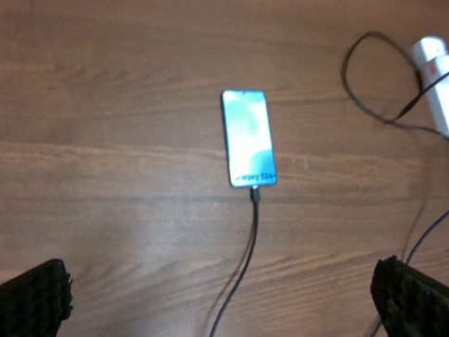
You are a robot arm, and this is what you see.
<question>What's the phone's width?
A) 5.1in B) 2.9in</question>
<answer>B) 2.9in</answer>
